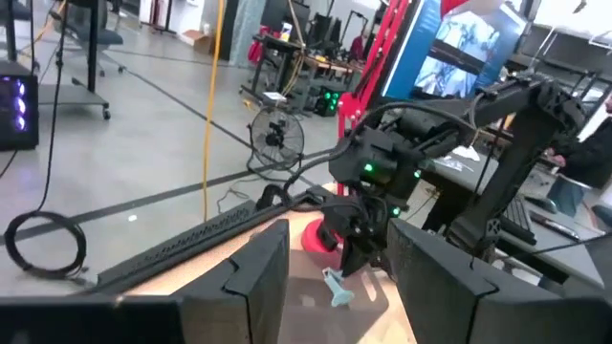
Question: which one closer to camera, pixel (368,237) or pixel (512,19)?
Answer: Pixel (368,237)

Question: How far away does pixel (446,105) sit from the point where this was shot?
Answer: 16.2 inches

Question: What's the camera depth reading for pixel (274,37)?
Answer: 162.3 inches

Question: From the viewpoint of this shot, is pixel (471,266) under 5 inches away?
Answer: Yes

Question: Given pixel (254,278) and pixel (414,79), return the one farther from the camera.
Answer: Pixel (414,79)

Question: Kindly provide the distance between pixel (414,79) and pixel (512,19).
Answer: 21.3 inches

